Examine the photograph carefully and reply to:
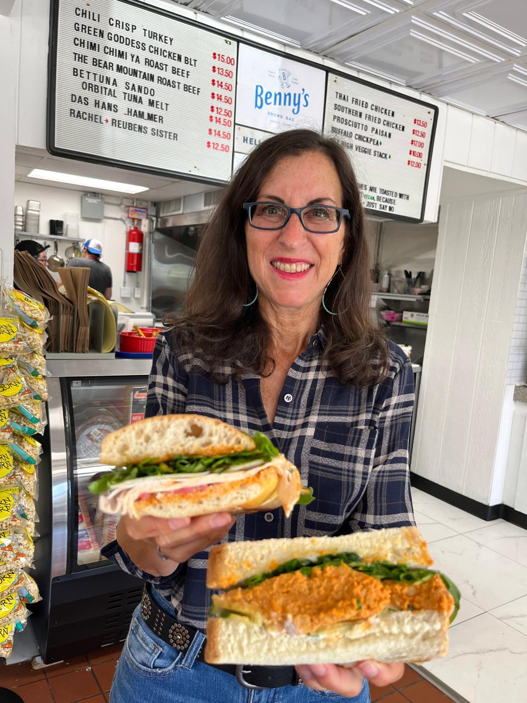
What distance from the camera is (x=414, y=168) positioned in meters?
3.85

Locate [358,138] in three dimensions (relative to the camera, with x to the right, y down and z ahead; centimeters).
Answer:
(65, -146, 354)

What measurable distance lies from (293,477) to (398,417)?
0.47 m

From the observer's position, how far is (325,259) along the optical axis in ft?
4.28

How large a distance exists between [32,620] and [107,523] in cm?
70

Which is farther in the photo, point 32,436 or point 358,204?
point 32,436

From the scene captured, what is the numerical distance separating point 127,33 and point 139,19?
10cm

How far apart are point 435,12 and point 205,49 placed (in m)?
1.22

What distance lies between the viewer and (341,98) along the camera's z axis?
11.1 feet

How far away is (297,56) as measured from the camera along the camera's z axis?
10.3ft

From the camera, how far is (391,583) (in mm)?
938

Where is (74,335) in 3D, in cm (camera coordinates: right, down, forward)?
(-96, -8, 261)

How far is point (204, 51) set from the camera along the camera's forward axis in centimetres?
283

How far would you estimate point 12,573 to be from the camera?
89.7 inches

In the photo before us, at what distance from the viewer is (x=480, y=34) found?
9.31 feet

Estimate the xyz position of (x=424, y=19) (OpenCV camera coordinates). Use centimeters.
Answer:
(84, -174, 270)

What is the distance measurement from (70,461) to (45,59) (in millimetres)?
1899

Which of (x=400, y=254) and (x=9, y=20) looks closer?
(x=9, y=20)

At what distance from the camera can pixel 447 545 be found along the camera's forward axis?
4219 millimetres

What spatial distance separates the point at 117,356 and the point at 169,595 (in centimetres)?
169

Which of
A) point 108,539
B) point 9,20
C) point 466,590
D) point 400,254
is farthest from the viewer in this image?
point 400,254

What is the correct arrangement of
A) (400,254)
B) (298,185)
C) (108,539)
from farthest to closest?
(400,254) > (108,539) > (298,185)

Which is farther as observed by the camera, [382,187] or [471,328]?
[471,328]
